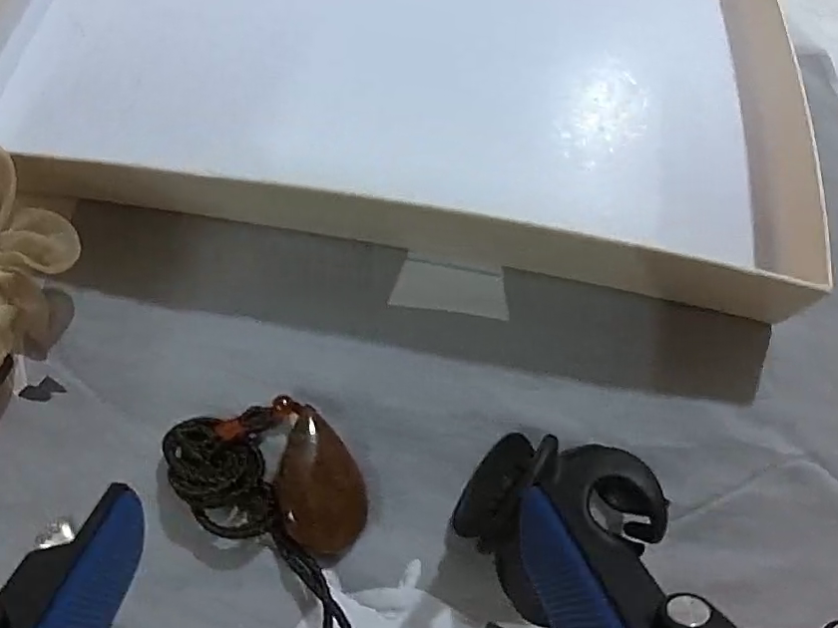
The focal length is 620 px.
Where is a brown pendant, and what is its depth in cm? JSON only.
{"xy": [322, 492], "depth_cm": 15.9}
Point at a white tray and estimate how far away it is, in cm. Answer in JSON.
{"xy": [350, 56], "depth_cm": 21.0}
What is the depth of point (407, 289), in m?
0.18
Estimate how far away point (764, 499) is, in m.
0.15
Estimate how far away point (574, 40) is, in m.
0.20
